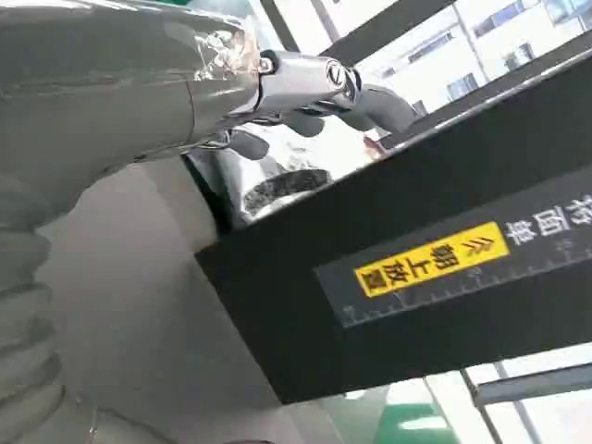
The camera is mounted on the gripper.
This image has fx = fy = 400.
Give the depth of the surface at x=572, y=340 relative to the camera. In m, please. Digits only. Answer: 0.210
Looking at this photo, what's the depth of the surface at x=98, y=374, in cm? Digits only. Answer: 21.3
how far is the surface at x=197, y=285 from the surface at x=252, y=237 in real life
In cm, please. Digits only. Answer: 5.8
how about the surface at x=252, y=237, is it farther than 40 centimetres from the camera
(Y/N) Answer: N
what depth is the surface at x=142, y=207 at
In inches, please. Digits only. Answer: 11.3
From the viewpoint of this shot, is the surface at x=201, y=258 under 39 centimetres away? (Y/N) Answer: Y
